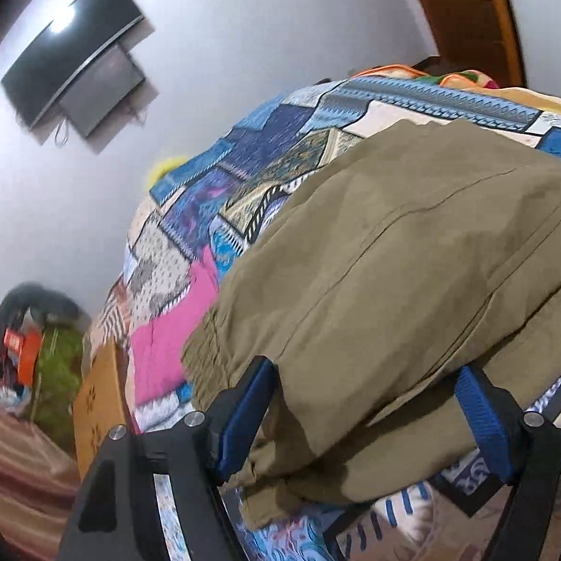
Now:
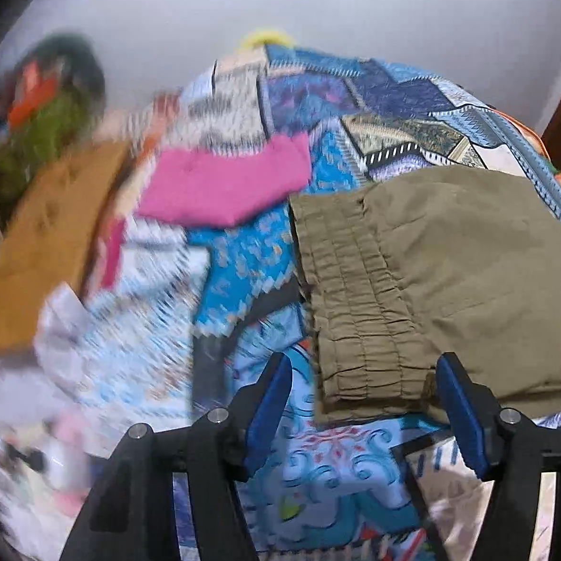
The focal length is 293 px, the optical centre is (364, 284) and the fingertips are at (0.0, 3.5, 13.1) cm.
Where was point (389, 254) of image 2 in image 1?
[220, 347]
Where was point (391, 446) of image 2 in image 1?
[323, 530]
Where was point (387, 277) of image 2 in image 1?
[223, 372]
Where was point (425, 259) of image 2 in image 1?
[244, 329]
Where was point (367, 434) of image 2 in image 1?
[306, 522]
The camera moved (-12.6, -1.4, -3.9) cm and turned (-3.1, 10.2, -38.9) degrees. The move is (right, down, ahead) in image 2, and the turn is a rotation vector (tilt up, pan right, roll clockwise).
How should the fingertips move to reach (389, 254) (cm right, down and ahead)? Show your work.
Match in image 1: (220, 347)
Lens distortion: noticeable, but triangulation still works here
Without the rotation = (220, 347) rotated by (3.1, -10.2, 38.9) degrees = (148, 204)
Disparity in x = 148 - 389 = -241 px
Pixels from centre = 148 - 364 = -216 px
Depth = (focal length × move right - pixels from centre × move ahead) / disparity = (293 × (-12.6) - (-216) × (-3.9)) / (-241) = (-3691.8 - 842.4) / (-241) = -4534.2 / (-241) = 18.8 cm
Right of the camera = (x - centre x) × depth / focal length = (389 - 364) × 18.8 / 293 = 1.6 cm
Down from the camera = (y - centre y) × depth / focal length = (254 - 284) × 18.8 / 293 = -1.9 cm
From the fingertips = (right, down, depth) - fingertips = (1.6, -1.9, 18.8) - (0.0, 3.5, 13.1) = (1.6, -5.4, 5.7) cm
Would the fingertips close on that exact spot? no
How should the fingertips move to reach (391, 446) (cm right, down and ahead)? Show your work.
Match in image 1: (323, 530)
Lens distortion: too large to triangulate
Estimated depth ≈ 14.0 cm
Right of the camera ≈ 1.5 cm
Down from the camera ≈ 8.7 cm
From the fingertips = (right, down, depth) - fingertips = (1.5, 8.7, 14.0) - (0.0, 3.5, 13.1) = (1.5, 5.2, 0.9) cm
Would the fingertips close on that exact spot? no
